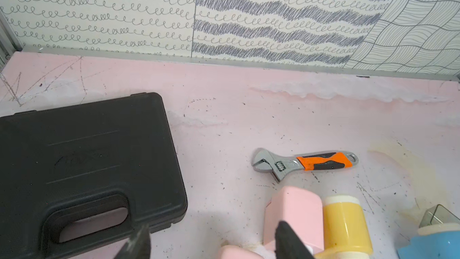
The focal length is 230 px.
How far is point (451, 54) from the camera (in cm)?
61.9
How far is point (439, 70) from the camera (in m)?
0.662
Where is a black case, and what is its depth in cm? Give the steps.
Pixel: (71, 183)
Opposite edges: (40, 110), (76, 254)
Size in pixels = sqrt((76 - 40)**2 + (254 - 110)**2) = 148 px
Actual size ~ 18.9 cm
Depth = focal length * actual size / size in pixels = 230 * 18.9 / 148 = 29.4 cm
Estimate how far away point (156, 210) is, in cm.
27.5
